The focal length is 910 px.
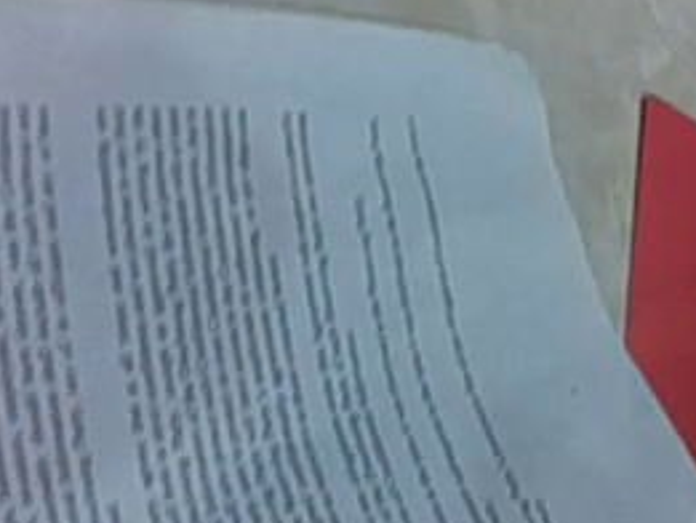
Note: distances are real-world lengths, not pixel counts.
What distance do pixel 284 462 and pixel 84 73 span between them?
0.097m

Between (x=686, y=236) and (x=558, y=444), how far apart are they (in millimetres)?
105

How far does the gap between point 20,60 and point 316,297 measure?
8.8cm

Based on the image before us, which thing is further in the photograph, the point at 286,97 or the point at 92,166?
the point at 286,97

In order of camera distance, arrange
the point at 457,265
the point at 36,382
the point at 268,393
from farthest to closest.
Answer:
1. the point at 457,265
2. the point at 268,393
3. the point at 36,382

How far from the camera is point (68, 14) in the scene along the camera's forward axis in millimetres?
187

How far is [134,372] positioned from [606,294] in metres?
0.161

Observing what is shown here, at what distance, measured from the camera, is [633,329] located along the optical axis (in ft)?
0.950

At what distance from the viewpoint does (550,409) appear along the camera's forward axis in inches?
10.12

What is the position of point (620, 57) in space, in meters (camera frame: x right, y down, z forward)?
(0.093, -0.072, 0.301)

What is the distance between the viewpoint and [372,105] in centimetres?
23.5

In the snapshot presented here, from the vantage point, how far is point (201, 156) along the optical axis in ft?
0.667

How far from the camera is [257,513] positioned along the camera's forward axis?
199 mm

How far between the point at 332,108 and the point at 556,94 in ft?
0.286

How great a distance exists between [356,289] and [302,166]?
33mm

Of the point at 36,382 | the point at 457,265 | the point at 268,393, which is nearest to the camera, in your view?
the point at 36,382

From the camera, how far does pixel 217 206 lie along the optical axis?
0.672ft

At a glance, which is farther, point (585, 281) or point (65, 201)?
point (585, 281)

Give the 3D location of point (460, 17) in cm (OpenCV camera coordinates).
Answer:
(3.1, -7.1, 25.7)

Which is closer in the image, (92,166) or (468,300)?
(92,166)

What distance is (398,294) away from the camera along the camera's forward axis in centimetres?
23.2

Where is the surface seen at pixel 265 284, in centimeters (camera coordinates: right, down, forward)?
(-1.9, 0.5, 20.9)

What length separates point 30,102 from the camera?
0.591ft
